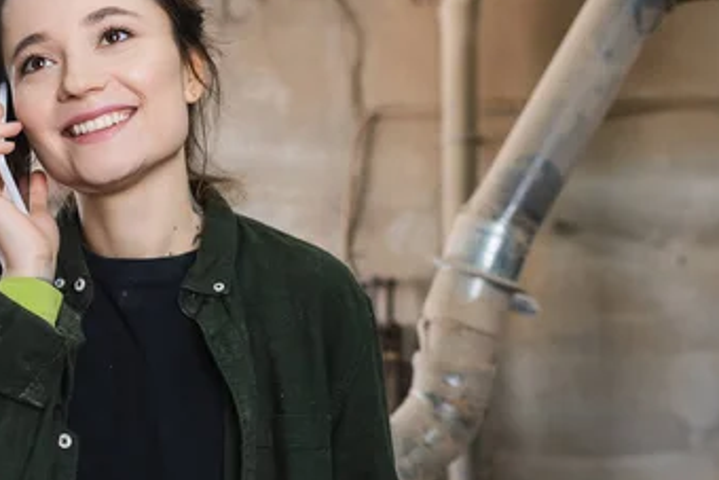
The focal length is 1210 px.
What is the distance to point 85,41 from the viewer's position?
1.01m

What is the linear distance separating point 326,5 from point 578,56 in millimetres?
470

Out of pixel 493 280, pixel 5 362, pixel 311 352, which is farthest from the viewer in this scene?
pixel 493 280

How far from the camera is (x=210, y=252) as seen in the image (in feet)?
3.34

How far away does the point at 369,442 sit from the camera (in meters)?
1.03

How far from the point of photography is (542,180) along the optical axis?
2191 mm

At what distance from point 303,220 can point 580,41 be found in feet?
1.94

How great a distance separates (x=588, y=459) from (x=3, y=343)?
5.04ft

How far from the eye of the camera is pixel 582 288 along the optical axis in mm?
2225

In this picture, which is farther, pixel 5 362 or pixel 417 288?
pixel 417 288

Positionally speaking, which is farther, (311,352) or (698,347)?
(698,347)

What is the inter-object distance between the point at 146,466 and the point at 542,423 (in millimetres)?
1344

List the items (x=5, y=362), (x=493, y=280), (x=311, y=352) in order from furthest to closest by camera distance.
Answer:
(x=493, y=280), (x=311, y=352), (x=5, y=362)

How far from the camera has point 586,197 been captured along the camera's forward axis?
2.22 m

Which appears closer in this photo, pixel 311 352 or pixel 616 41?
pixel 311 352

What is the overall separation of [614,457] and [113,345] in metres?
1.42

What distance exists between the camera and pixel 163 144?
102 centimetres

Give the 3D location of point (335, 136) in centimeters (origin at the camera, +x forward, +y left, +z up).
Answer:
(225, 5, 19)

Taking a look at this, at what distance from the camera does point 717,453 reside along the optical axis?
7.31 feet

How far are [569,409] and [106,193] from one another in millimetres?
1374

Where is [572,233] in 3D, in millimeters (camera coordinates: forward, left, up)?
(2216, -382, 11)

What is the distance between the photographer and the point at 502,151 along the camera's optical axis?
2.20 metres

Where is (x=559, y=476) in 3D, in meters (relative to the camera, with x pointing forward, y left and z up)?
(2.21, -0.36, -0.43)
